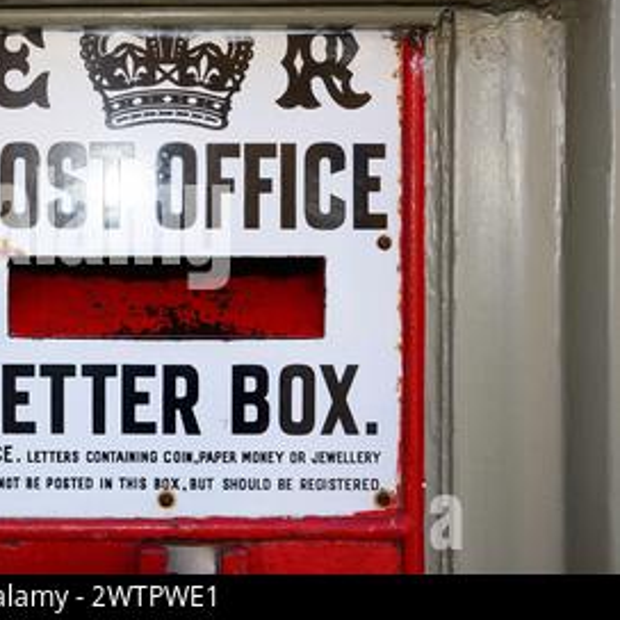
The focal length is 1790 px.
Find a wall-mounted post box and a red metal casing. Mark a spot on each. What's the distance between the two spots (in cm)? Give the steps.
Wall-mounted post box: pixel (165, 302), depth ~ 100.7 cm
Red metal casing: pixel (144, 539), depth ~ 99.1 cm
Gap in the image plane ~ 13.2 cm
Depth gap = 100.7 - 99.1 = 1.6 cm
Distance = sqrt(gap in the image plane**2 + depth gap**2) = sqrt(13.2**2 + 1.6**2) = 13.3 cm
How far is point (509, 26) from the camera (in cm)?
97.0
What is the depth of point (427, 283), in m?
0.988
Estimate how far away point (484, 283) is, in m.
0.970
